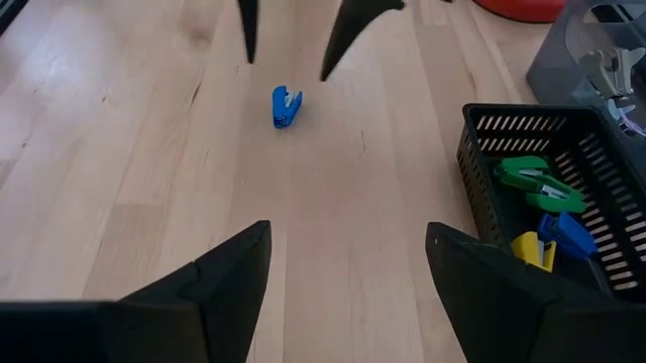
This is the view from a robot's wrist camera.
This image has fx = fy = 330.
the surface at 391,137 z distance from camera: 308 mm
which nearer the surface at 589,131 vs the surface at 426,119: The surface at 589,131
closer to viewer the surface at 328,210 vs the surface at 381,50: The surface at 328,210
range the black basket at pixel 474,171 to the surface at 328,210: 117 mm
